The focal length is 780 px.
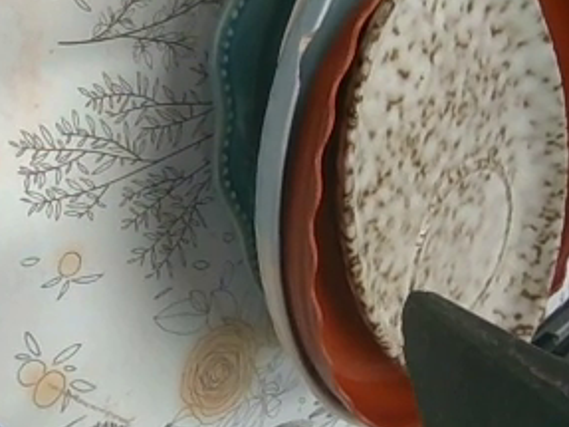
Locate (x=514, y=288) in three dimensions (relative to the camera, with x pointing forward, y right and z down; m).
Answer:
(0.322, 0.090, 0.030)

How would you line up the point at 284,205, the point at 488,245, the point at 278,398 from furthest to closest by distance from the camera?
the point at 278,398, the point at 488,245, the point at 284,205

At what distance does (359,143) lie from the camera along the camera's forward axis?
22.0 centimetres

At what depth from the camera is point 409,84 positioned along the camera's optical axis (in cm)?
23.2

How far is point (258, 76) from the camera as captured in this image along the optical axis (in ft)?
0.81

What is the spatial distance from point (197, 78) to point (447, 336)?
15.9 cm

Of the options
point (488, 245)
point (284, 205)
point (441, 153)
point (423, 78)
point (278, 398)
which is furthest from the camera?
point (278, 398)

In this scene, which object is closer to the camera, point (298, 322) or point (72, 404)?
point (298, 322)

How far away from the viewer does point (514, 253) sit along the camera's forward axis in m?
0.32

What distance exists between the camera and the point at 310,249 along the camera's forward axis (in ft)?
0.69

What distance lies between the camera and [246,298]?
30.7 centimetres

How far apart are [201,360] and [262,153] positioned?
10.7 centimetres

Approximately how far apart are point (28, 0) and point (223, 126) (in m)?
0.07

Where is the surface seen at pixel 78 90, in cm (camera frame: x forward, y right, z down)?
(23.0, -6.3, -3.7)

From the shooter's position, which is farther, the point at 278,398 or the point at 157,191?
the point at 278,398

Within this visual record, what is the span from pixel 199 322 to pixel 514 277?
12.7 centimetres

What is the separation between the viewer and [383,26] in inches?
8.25

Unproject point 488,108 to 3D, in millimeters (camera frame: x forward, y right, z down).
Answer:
(274, 68, -36)

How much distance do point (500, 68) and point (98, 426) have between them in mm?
183

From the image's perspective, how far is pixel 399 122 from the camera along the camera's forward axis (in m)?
0.23

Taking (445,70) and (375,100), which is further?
(445,70)

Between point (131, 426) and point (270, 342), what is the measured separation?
0.237ft

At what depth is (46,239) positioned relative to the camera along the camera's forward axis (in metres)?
0.23
